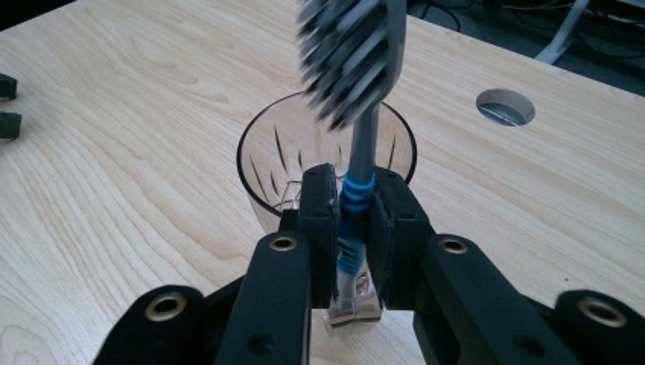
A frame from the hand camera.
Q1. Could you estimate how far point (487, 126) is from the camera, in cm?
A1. 28.2 cm

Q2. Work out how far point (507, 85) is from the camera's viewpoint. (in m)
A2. 0.312 m

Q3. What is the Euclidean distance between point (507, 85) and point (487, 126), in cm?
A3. 6.3 cm

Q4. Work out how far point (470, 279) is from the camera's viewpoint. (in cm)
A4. 6.2 cm

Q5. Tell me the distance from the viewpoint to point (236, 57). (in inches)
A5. 14.2 in

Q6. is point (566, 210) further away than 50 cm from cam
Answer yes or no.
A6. no

